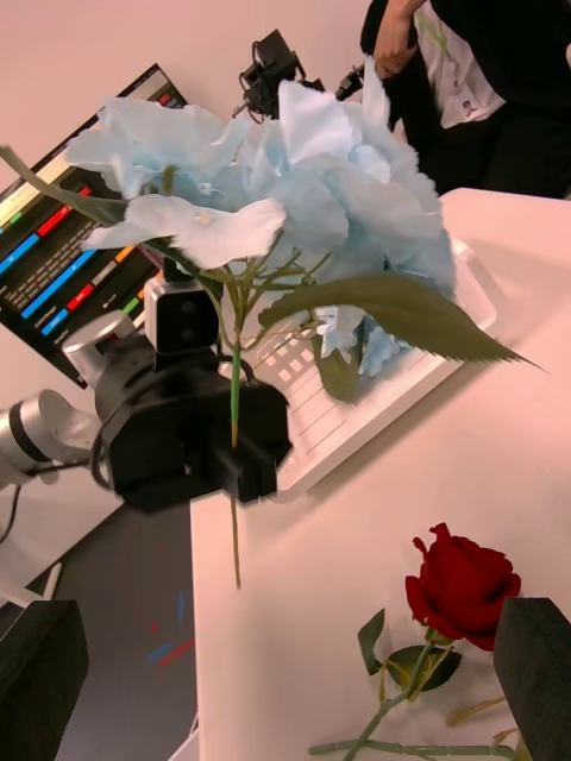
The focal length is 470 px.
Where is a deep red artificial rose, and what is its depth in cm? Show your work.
Location: (457, 587)
Endpoints: (437, 630), (476, 544)
Apparent span = √((476 - 437)² + (630 - 544)²) = 94 px
Physical span ≈ 6.8 cm
Distance = focal length · physical span / apparent span = 470 · 6.8 / 94 = 34.0 cm
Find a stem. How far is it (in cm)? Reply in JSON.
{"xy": [359, 743], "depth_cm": 35.6}
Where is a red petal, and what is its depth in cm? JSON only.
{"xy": [415, 592], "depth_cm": 34.8}
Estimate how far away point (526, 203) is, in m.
0.693
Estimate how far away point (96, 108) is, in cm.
182.9
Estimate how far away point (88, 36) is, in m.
1.729
